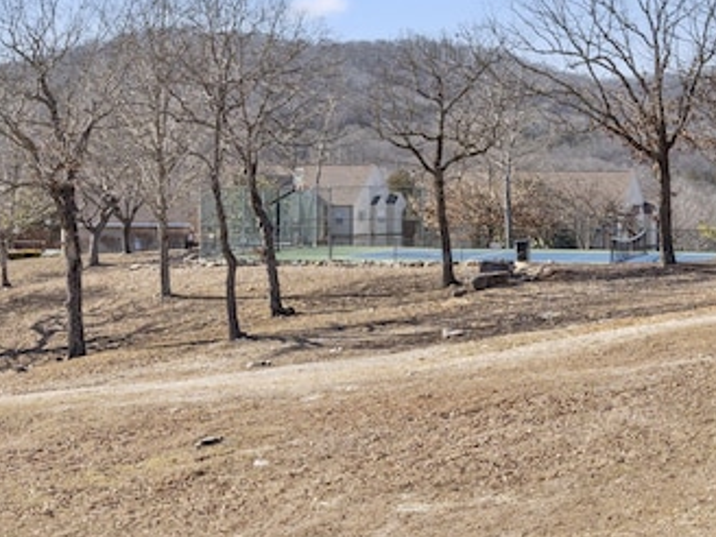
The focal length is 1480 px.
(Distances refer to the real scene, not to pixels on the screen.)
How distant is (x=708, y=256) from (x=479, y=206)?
66.8ft

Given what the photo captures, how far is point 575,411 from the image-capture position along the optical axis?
1706cm

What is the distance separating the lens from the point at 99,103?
3289 cm

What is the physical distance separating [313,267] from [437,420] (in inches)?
1096

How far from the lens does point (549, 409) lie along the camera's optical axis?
56.8ft

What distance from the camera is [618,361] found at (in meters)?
20.4

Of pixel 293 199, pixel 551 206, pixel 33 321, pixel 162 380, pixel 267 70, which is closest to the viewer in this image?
pixel 162 380

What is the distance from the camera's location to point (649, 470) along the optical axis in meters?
14.5

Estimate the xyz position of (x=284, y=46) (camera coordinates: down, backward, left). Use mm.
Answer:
(-5153, -34768, 1690)

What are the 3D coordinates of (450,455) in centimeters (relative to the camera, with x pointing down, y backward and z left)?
(205, -1614, -102)

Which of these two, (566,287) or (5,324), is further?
(5,324)

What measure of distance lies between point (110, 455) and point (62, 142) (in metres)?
14.9

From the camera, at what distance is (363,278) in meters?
41.4

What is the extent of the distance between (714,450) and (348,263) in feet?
102

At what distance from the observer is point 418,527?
13856mm

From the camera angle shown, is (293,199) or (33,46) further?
(293,199)

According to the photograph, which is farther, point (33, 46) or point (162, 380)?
point (33, 46)

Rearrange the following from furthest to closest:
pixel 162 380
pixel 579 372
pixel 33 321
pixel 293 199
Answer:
1. pixel 293 199
2. pixel 33 321
3. pixel 162 380
4. pixel 579 372

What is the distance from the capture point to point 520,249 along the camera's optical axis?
41.5 metres

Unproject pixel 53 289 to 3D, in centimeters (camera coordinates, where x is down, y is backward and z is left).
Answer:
(68, -4804, 973)

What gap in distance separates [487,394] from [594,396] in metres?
1.60

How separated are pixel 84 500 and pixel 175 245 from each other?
210 ft

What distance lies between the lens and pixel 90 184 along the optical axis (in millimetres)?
38815
